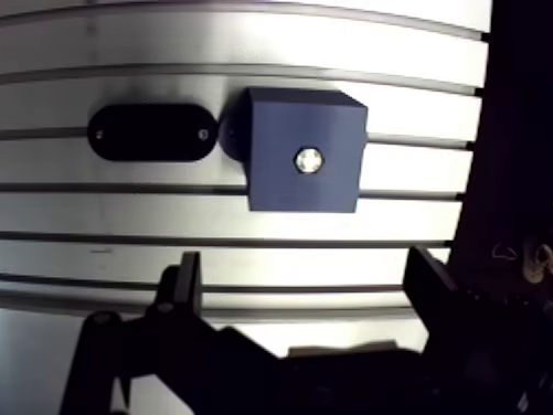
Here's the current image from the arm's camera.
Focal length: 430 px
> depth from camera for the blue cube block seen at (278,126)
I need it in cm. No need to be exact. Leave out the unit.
26
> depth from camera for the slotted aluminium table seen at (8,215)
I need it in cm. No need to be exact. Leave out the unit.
34
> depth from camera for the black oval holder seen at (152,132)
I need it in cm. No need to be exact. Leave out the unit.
31
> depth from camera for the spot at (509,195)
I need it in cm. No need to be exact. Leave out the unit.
151
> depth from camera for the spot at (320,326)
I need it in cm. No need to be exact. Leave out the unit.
41
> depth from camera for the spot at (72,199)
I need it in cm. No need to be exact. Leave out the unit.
34
